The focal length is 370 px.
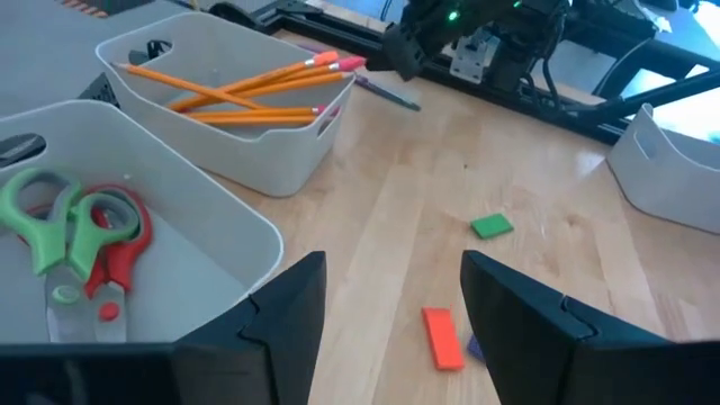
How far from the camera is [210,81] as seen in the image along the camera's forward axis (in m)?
0.410

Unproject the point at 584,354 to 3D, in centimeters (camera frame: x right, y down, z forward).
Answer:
(3.5, 2.3, 5.7)

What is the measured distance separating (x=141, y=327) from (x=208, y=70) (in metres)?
0.287

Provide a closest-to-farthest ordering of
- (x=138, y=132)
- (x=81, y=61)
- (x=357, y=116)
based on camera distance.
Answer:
(x=138, y=132) < (x=357, y=116) < (x=81, y=61)

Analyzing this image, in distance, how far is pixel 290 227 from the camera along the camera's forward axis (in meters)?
0.317

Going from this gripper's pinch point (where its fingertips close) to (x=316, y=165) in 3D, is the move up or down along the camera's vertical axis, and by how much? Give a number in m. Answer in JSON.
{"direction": "up", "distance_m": 0.059}

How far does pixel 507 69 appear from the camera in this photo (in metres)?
0.545

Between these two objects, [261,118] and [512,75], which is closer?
[261,118]

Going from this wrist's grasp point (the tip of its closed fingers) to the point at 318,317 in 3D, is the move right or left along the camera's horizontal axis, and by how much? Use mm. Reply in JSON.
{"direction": "left", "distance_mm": 21}

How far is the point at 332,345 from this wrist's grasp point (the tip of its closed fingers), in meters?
0.166

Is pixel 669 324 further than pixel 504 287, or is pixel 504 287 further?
pixel 669 324

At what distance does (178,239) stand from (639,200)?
1.674ft

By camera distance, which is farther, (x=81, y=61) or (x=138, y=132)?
(x=81, y=61)

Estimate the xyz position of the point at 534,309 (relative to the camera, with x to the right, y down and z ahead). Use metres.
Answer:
(0.033, 0.020, 0.069)

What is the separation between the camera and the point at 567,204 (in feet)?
1.398

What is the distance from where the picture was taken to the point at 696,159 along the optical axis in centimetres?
51.1

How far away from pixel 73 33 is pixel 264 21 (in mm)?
2236

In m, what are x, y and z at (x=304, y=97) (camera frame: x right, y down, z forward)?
(-0.060, -0.112, 0.377)

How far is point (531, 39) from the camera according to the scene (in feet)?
1.676

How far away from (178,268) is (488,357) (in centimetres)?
24.1

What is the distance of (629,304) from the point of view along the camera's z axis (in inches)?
13.28

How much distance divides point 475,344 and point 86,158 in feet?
1.050

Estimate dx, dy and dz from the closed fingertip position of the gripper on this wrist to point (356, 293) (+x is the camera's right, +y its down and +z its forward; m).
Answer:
(-0.015, 0.049, 0.176)

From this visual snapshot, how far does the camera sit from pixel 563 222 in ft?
1.316

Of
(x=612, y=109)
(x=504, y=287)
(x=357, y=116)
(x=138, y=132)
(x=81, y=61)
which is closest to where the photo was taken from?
(x=504, y=287)

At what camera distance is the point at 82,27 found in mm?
2115

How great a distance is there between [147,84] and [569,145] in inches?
21.15
